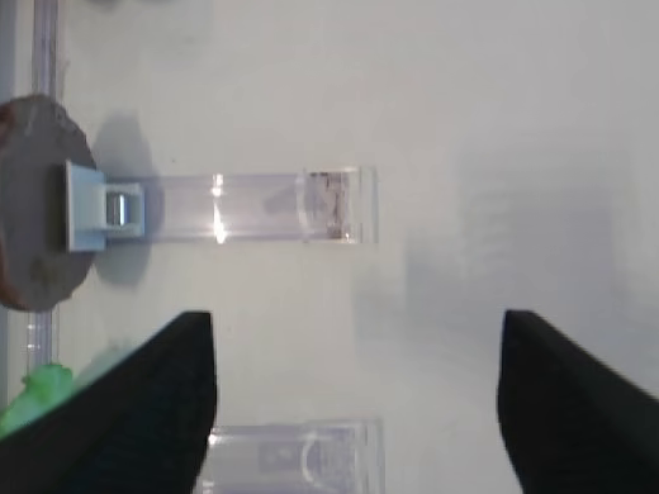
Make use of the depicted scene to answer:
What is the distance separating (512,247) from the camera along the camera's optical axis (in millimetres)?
311

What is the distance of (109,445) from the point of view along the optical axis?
0.253 ft

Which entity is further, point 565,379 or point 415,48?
point 415,48

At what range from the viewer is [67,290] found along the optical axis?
286 millimetres

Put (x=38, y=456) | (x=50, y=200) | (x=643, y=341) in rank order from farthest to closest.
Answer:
1. (x=643, y=341)
2. (x=50, y=200)
3. (x=38, y=456)

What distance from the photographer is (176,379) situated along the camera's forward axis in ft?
0.330

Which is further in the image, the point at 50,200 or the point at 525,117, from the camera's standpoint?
the point at 525,117

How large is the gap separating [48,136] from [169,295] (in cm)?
9.7

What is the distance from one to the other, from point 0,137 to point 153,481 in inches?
7.51

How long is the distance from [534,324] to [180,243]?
0.241 meters

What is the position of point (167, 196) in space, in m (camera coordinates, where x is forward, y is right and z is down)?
(0.323, -0.083, -0.026)

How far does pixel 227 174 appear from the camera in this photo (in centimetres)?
32.1

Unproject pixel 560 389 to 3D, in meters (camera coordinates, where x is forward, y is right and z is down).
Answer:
(0.090, 0.034, 0.021)

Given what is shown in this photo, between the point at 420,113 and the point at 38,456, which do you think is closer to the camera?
the point at 38,456

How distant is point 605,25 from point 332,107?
5.70 inches

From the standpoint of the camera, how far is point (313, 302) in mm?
318

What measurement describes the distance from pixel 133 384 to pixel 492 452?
26.0cm

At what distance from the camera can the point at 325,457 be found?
317 mm

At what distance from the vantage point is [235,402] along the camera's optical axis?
320 mm

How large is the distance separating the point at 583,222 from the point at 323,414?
6.44 inches

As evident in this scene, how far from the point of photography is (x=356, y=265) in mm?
316

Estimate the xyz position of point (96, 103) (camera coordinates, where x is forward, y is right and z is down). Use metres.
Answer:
(0.326, -0.120, -0.075)

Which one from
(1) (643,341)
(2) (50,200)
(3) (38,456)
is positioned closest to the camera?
(3) (38,456)
